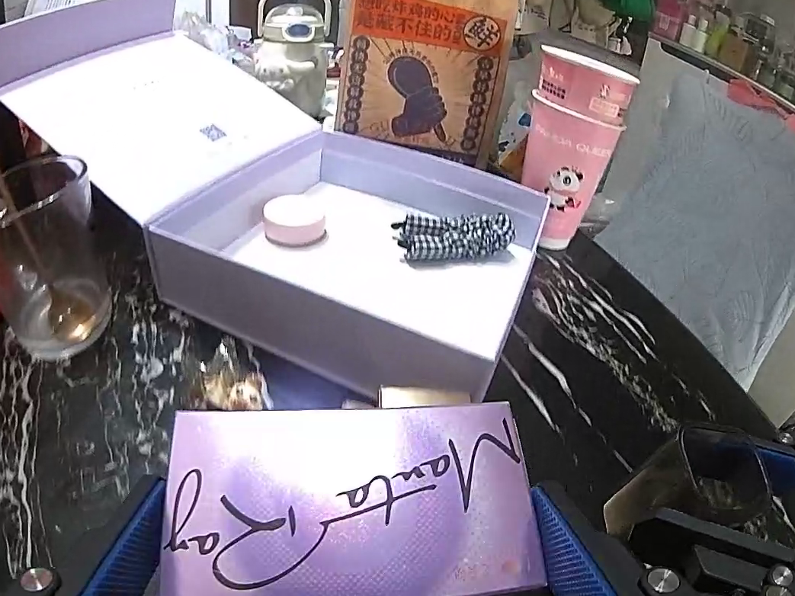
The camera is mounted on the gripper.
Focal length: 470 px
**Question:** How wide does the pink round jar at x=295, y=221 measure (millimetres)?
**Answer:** roughly 50 millimetres

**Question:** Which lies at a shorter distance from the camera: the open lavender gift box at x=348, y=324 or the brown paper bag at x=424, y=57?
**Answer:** the open lavender gift box

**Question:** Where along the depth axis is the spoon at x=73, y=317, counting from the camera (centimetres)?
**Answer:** roughly 25.2 centimetres

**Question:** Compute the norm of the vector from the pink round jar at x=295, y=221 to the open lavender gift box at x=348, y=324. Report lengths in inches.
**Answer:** roughly 5.7 inches

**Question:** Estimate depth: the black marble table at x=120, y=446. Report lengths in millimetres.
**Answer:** roughly 227 millimetres

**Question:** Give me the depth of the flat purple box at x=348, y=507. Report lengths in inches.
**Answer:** roughly 4.0 inches

